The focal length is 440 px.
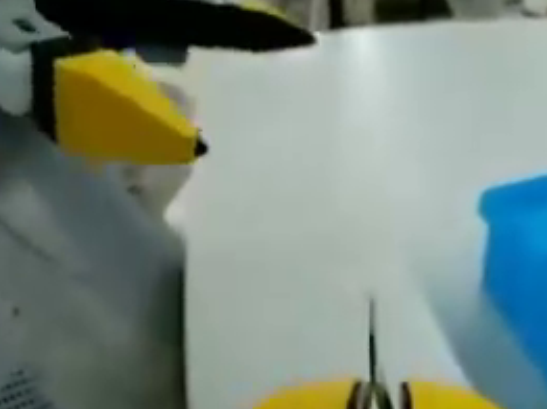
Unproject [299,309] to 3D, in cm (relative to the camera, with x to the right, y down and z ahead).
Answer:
(1.2, 5.4, 22.3)

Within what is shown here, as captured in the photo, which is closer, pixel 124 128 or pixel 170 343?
pixel 124 128

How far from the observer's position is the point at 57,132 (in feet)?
0.40

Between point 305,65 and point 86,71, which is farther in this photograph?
point 305,65

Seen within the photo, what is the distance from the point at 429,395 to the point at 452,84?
415 millimetres

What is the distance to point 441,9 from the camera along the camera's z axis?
6.528 ft

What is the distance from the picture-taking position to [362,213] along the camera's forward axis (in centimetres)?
27.8

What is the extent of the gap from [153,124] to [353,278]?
6.13 inches

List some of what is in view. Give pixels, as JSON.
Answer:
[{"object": "thin metal tweezers", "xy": [372, 339]}]

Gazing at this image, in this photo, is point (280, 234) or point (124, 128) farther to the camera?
point (280, 234)

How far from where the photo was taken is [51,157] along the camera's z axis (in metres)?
0.20

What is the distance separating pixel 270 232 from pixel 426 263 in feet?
0.32

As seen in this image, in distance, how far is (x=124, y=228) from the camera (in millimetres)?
241

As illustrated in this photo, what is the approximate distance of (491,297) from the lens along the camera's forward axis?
20.2 cm

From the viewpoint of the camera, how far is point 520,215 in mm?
194

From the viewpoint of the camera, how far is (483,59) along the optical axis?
0.50 metres

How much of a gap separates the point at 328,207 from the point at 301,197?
0.076 ft

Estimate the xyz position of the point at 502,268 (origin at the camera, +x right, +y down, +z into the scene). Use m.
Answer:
(0.104, 0.032, 0.184)
